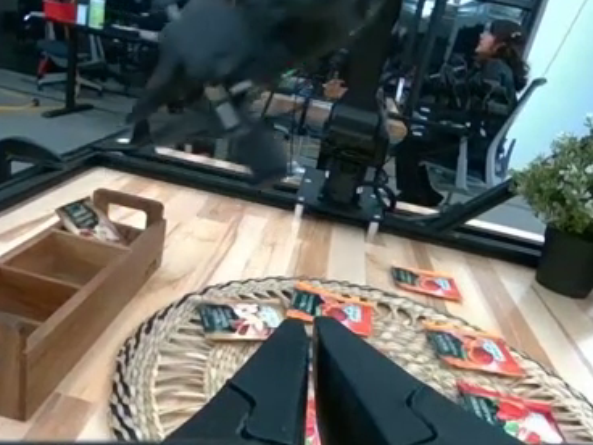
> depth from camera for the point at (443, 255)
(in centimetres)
80.3 centimetres
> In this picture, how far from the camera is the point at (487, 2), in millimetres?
2558 millimetres
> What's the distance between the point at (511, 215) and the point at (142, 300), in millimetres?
712 millimetres
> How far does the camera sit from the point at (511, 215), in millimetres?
955 millimetres
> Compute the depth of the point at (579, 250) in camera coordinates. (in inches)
29.1 inches
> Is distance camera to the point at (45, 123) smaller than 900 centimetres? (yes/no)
Yes
